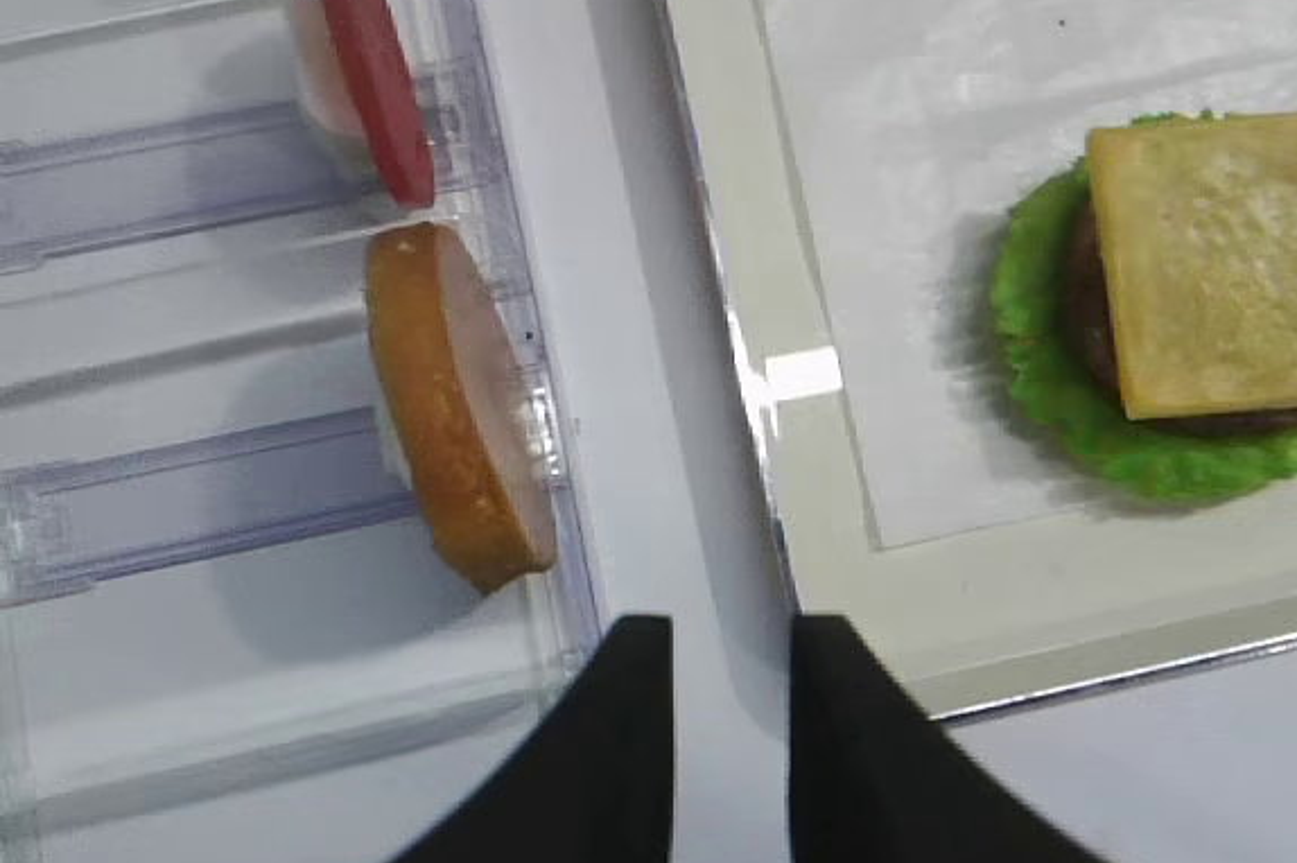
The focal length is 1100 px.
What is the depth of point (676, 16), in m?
0.355
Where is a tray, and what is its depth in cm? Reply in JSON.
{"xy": [1081, 597], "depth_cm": 34.2}
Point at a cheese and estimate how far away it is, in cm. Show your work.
Pixel: (1268, 242)
Endpoints: (1253, 118), (1286, 405)
Apparent size = sqrt((1286 - 1253)^2 + (405 - 118)^2) = 289 px
Real size ≈ 8.0 cm
Depth = focal length * real size / apparent size = 1100 * 8.0 / 289 = 30.4 cm
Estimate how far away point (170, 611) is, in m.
0.332
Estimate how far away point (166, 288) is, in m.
0.343
